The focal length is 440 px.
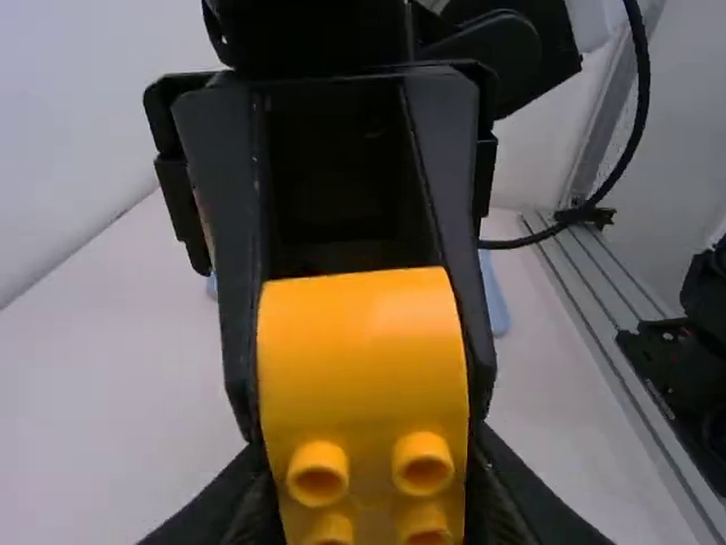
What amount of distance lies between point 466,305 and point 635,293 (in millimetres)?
681

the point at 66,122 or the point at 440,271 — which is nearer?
the point at 440,271

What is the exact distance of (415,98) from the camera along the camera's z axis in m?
0.103

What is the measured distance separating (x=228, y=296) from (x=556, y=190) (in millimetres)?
908

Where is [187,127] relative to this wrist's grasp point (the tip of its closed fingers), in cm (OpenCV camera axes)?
(-4.0, -6.7, 0.0)

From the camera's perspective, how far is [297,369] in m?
0.066

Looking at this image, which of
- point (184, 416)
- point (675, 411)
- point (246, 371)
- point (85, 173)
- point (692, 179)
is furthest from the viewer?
point (692, 179)

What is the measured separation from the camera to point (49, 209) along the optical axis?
1.784 ft

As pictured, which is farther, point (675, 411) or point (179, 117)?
point (675, 411)

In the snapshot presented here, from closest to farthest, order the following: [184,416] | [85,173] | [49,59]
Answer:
[184,416]
[49,59]
[85,173]

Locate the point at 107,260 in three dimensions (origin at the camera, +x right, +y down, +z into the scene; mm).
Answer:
(-351, -22, 581)

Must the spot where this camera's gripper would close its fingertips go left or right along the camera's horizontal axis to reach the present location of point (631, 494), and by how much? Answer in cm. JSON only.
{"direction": "right", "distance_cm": 22.6}

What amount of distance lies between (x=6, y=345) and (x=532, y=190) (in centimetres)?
84.8

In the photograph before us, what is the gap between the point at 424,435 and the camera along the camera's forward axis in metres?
0.067

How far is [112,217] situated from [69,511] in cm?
48.8

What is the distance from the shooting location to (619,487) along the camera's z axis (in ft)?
1.274

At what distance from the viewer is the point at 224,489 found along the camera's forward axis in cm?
6.3

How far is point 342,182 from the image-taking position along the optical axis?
0.408 feet

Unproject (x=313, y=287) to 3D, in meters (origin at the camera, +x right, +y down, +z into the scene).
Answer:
(-0.010, 0.002, 0.073)

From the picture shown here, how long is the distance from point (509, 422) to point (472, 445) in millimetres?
395

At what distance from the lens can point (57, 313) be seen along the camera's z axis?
0.480 metres

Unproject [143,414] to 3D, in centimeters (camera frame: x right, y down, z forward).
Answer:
(-20.1, 12.1, 38.5)

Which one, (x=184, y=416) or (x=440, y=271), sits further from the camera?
(x=184, y=416)

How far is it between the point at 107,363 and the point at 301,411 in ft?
1.461

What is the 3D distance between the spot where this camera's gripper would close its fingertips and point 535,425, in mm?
397

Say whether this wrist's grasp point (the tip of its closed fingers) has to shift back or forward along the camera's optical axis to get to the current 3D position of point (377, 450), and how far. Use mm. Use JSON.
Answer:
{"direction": "back", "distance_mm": 27}

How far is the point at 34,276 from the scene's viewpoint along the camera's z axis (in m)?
0.534
